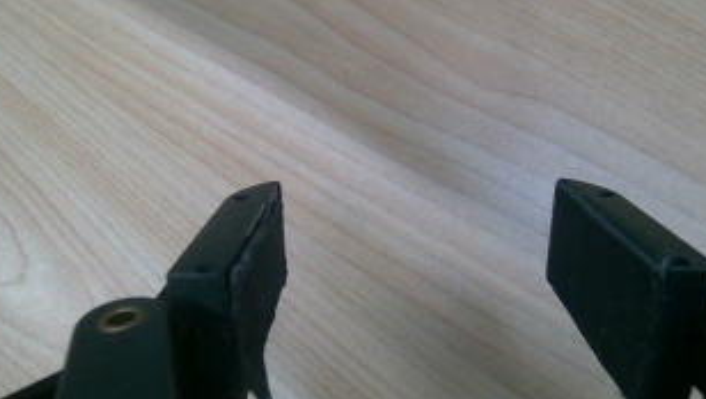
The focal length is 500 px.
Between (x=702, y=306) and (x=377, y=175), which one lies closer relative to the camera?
(x=702, y=306)

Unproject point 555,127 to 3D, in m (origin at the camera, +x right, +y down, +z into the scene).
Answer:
(0.059, -0.021, 0.141)

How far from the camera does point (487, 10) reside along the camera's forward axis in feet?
0.51

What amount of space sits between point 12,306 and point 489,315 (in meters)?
0.13

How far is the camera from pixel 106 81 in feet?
0.53

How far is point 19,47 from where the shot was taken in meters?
0.17

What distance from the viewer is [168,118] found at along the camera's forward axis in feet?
0.51

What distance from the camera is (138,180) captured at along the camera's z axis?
0.15 m

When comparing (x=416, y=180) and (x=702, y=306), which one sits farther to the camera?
(x=416, y=180)

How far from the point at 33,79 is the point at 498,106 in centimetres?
14.9

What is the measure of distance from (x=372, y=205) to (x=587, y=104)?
0.07m

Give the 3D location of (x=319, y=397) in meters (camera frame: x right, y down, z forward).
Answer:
(-0.008, 0.049, 0.125)

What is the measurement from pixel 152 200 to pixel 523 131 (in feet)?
0.36

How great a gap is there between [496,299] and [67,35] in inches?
6.34

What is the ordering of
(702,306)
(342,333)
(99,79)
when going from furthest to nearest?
(99,79) → (342,333) → (702,306)

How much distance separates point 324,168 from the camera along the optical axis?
14.5cm

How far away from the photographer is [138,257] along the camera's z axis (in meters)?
0.14

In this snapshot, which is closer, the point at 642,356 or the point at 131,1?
the point at 642,356

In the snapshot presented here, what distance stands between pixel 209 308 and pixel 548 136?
11.0cm

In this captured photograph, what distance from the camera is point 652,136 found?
0.452ft

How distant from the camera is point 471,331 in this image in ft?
0.41

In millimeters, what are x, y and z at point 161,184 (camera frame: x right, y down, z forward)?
(-56, -4, 148)

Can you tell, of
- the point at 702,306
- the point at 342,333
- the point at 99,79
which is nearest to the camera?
the point at 702,306
